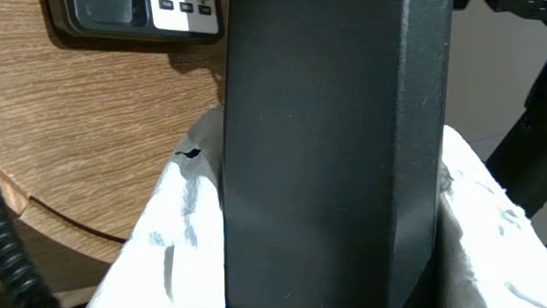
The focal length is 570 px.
At what distance from the camera does point (47, 97) appear?
(A) 1740 mm
(B) 364 mm
(C) 795 mm
(D) 3806 mm
Answer:
B
In this photo, does point (479, 106) lie less than 2000 mm from the point the shot was taken from?
(A) No
(B) Yes
Answer:
B
Measure how far point (479, 106) and point (54, 147) are from each other.
(A) 3133 mm
(B) 1584 mm
(C) 801 mm
Answer:
C
Please report the distance between the lens and point (111, 193).
(A) 386 mm
(B) 1232 mm
(C) 216 mm
(D) 690 mm
Answer:
A
distance from point (111, 193) to point (82, 156)?
(A) 32 mm
(B) 16 mm
Answer:
A
